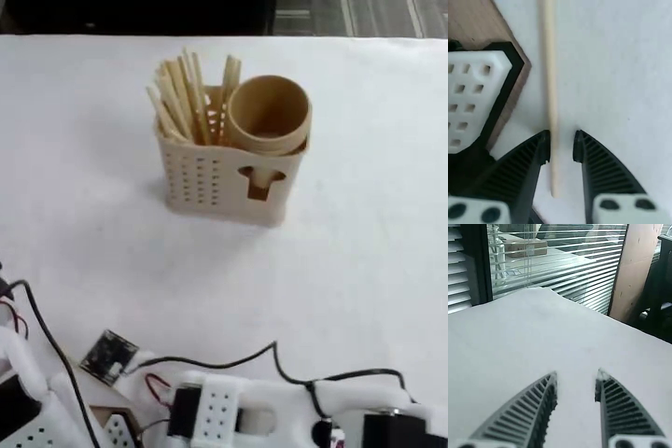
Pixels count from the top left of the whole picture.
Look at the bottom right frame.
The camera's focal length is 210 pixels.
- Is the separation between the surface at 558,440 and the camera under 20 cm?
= No
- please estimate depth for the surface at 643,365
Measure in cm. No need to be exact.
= 36
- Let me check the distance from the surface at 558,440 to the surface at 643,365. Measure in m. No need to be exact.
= 0.20
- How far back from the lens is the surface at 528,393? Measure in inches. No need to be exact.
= 4
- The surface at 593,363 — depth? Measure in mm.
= 347
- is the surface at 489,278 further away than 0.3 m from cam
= Yes
